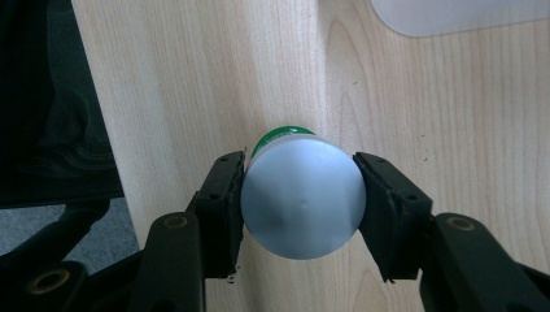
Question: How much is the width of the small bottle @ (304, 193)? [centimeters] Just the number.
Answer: 4.0

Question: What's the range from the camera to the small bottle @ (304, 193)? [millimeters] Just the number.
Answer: 87

